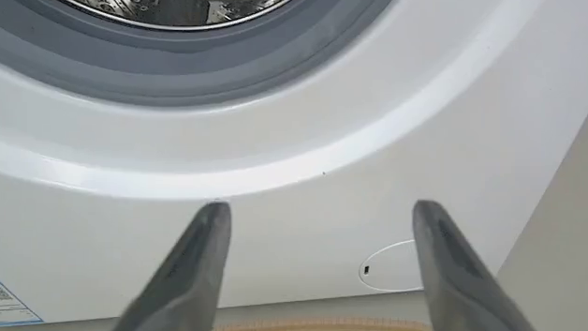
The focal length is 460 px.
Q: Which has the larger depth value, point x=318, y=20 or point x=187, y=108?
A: point x=187, y=108
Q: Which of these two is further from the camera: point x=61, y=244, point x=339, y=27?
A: point x=61, y=244
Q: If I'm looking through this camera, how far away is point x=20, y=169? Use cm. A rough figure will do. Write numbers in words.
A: thirty-six centimetres
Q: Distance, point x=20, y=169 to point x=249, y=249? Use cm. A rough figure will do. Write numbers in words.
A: twenty centimetres
